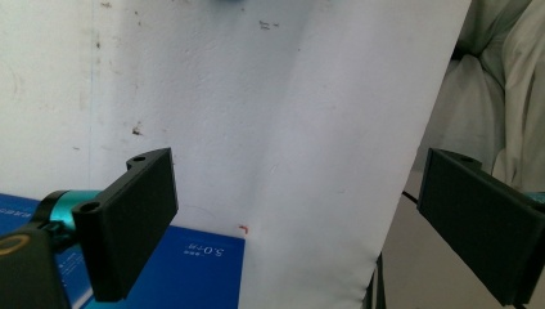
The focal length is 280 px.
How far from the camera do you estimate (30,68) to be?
231 mm

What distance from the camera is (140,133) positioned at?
249mm

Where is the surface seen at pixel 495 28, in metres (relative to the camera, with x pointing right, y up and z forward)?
(0.299, 0.169, 0.372)

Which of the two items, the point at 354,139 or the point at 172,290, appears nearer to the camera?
the point at 172,290

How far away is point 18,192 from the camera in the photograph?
0.260m

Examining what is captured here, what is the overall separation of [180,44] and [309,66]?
109 millimetres

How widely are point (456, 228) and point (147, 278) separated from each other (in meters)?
0.201

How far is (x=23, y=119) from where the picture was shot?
24.2 centimetres

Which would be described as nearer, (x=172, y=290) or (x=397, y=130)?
(x=172, y=290)

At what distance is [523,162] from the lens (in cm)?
36.6

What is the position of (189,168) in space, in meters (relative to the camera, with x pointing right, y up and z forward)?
(-0.077, -0.012, 0.259)

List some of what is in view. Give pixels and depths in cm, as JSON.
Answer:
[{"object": "blue box", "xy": [193, 271], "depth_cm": 22.2}, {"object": "white worktop sheet", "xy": [257, 116], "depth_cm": 24.8}]

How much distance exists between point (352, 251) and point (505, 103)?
0.282 meters

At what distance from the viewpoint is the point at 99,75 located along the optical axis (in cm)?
23.4

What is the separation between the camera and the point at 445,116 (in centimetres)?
37.3

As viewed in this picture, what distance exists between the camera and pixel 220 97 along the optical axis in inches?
9.55

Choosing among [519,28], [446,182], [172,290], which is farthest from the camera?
[519,28]

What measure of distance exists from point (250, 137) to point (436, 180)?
179 millimetres
